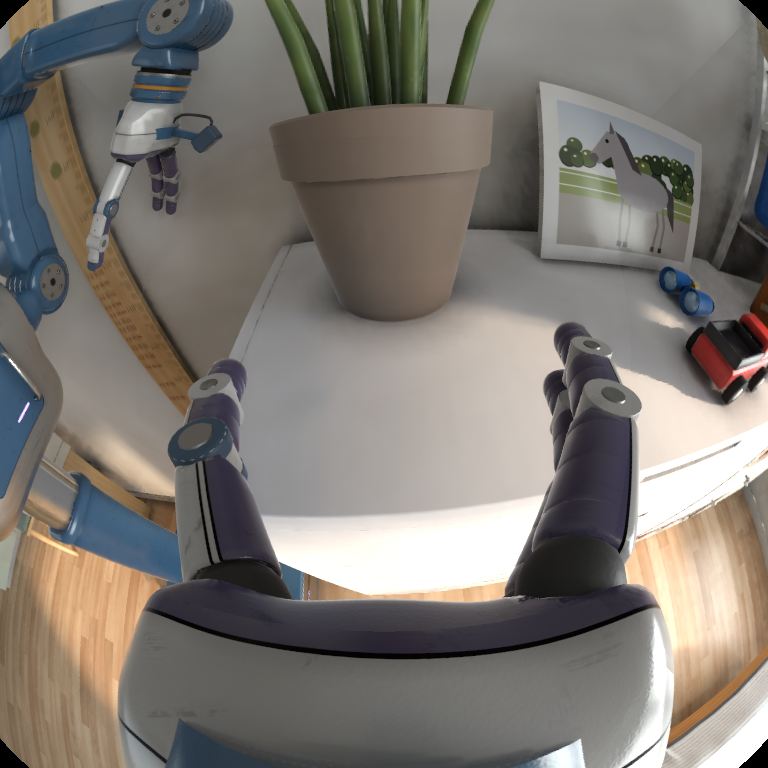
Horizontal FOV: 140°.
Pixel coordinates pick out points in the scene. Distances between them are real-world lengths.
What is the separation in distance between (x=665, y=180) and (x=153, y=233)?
0.762 metres

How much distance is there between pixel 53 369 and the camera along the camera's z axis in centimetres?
27.8

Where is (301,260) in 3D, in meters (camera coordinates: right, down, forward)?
(-0.102, -0.153, 0.361)

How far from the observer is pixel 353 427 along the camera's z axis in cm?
19.7

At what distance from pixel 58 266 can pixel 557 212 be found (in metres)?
0.703

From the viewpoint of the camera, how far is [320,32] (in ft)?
0.632

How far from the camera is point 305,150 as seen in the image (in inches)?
5.71

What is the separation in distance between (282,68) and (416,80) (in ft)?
0.838

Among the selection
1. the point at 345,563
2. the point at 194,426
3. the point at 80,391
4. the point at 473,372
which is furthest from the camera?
the point at 80,391

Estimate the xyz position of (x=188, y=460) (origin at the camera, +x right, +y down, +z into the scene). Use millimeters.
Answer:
(-52, 21, 72)

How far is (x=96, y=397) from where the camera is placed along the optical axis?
668 millimetres

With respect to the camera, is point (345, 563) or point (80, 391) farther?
point (80, 391)

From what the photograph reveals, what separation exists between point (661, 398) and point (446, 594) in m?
1.140

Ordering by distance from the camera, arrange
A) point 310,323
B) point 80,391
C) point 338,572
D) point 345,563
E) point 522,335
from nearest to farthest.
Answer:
point 522,335 → point 310,323 → point 345,563 → point 338,572 → point 80,391

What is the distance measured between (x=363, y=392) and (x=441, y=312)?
107 mm

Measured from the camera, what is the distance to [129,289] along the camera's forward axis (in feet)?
1.357

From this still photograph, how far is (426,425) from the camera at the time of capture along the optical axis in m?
0.194

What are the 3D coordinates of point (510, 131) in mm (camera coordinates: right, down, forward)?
(164, -328, 294)

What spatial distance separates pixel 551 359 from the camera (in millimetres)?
222

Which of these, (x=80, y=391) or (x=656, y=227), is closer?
(x=656, y=227)

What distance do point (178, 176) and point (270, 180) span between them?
0.411 feet

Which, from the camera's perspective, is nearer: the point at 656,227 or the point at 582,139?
the point at 582,139

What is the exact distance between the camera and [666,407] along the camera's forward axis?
0.180 meters
